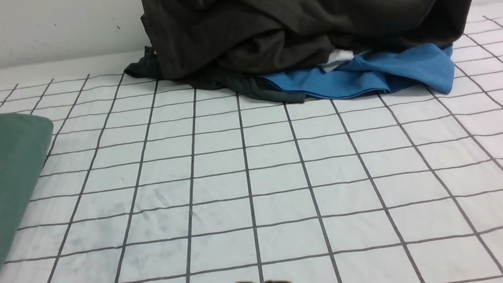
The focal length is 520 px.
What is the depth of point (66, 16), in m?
0.747
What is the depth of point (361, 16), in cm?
55.5
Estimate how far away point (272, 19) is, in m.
0.549
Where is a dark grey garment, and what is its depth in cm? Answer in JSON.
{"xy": [303, 15], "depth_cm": 55.0}
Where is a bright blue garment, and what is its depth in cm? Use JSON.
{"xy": [366, 75], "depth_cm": 52.8}
